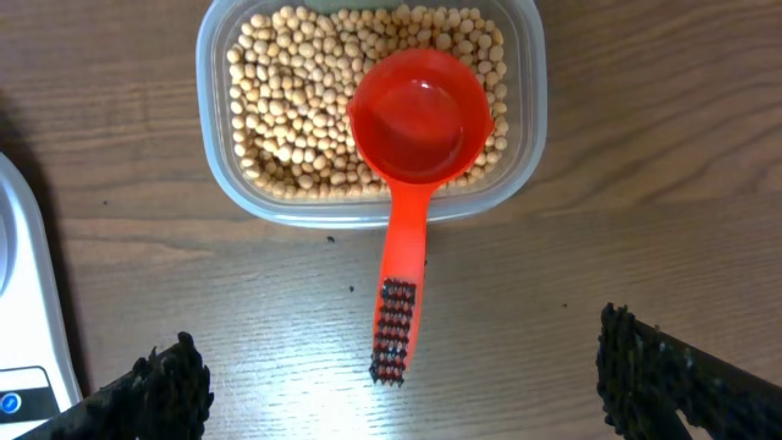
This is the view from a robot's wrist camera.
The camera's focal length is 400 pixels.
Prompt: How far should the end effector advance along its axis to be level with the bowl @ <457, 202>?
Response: Roughly 11.1 cm.

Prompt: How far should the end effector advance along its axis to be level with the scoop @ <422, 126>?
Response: Roughly 12.3 cm.

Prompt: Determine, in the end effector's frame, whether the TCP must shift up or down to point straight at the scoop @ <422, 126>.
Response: Move the gripper up.

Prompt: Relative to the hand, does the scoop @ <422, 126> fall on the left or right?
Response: That's right.

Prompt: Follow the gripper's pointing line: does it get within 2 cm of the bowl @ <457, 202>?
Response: no

